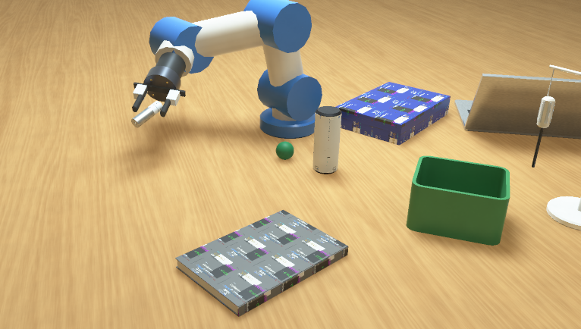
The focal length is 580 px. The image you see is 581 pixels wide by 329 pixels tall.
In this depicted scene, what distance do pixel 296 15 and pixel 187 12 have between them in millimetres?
1567

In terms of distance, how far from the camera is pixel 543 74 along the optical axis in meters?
1.917

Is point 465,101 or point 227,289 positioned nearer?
point 227,289

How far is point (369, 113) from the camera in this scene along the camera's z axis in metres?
1.390

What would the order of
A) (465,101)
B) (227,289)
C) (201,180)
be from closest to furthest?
(227,289)
(201,180)
(465,101)

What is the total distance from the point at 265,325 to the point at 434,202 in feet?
1.222

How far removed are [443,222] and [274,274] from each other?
319 mm

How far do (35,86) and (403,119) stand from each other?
1051 mm

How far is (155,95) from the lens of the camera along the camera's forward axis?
124.0 cm

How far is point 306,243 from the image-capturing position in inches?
36.76

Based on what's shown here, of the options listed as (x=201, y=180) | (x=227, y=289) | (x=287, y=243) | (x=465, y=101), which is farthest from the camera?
(x=465, y=101)

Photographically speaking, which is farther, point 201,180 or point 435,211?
point 201,180

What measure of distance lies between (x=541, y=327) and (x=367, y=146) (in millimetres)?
630

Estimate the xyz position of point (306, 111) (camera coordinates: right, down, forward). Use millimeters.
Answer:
(37, -124, 1365)

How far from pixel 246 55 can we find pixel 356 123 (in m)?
0.754

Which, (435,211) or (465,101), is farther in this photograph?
(465,101)

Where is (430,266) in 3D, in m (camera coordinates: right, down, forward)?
(0.222, 0.162, 0.915)

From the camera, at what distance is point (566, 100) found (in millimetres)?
1312

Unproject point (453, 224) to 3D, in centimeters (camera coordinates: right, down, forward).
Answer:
(27.8, 10.3, 98.0)

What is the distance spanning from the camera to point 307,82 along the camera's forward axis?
133.4cm

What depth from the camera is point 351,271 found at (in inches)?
35.40

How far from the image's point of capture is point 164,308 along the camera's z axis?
807mm

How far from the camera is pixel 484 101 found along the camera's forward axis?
1.348 meters
